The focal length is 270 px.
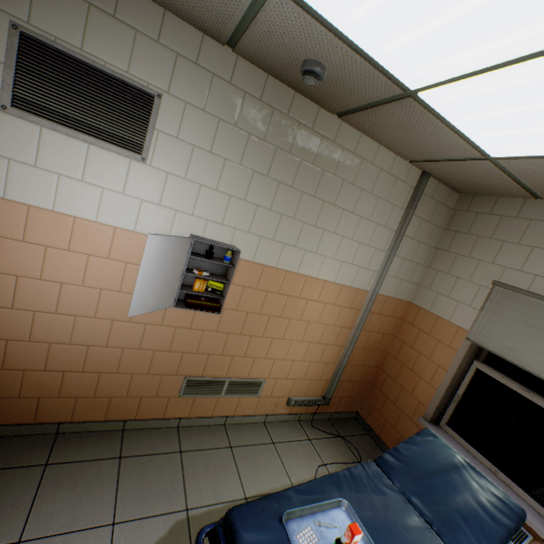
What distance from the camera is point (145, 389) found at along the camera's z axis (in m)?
2.52

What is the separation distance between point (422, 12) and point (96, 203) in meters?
2.10

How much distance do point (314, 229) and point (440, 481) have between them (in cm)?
222

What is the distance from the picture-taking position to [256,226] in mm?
2426

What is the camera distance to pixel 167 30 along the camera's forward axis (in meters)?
1.76

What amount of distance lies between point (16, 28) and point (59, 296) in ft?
5.28

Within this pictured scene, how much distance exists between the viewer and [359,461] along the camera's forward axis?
123 inches

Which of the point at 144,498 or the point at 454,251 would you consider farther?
the point at 454,251

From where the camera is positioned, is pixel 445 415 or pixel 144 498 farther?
pixel 445 415

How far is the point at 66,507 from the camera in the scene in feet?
6.10

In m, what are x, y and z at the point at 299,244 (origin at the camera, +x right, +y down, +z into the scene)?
(0.27, -0.27, 2.66)

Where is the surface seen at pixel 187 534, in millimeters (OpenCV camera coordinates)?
(-606, 1878, 1948)

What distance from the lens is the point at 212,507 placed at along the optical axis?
7.11 feet

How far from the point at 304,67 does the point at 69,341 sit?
2600mm

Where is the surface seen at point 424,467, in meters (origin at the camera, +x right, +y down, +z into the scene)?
(1.17, 1.50, 2.09)

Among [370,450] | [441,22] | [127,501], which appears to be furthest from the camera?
[370,450]

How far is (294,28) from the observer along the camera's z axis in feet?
4.86

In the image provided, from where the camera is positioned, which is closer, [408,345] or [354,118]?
[354,118]

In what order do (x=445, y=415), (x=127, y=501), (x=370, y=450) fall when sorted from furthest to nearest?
(x=370, y=450) → (x=445, y=415) → (x=127, y=501)

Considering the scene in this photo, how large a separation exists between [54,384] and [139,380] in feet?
2.03

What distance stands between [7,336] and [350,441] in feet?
12.0

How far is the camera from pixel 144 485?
2.15 metres

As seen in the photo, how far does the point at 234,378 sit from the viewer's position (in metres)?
2.86
